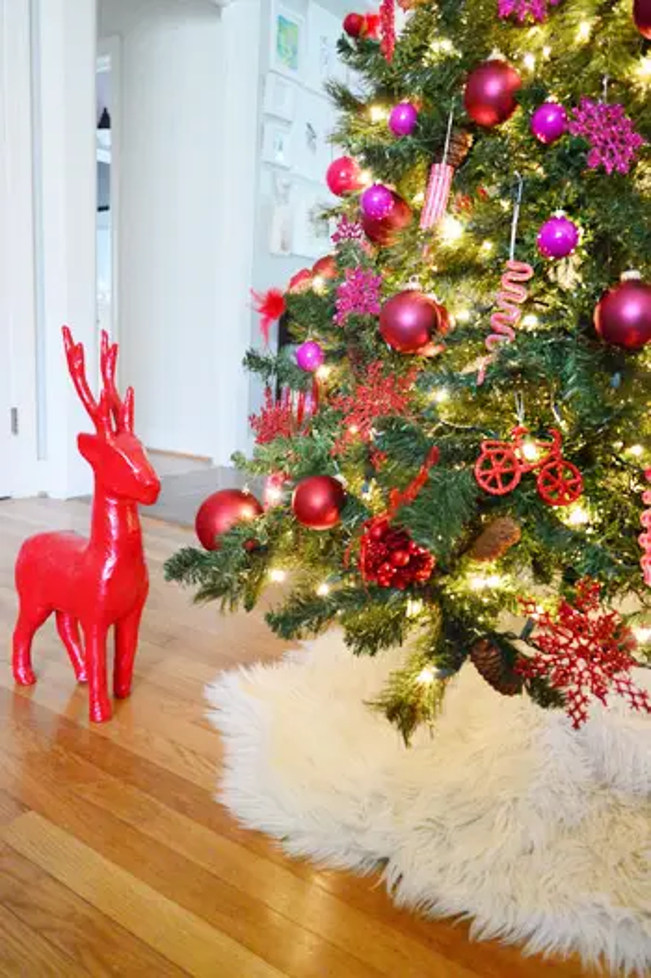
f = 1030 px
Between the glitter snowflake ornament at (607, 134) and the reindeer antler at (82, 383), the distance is 0.714 meters.
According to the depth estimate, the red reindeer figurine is 1.367 meters from the camera.
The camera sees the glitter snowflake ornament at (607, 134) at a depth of 1.079 meters.
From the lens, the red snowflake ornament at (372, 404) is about 1.255 meters away.
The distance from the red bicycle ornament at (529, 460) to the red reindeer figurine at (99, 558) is 0.579 meters.
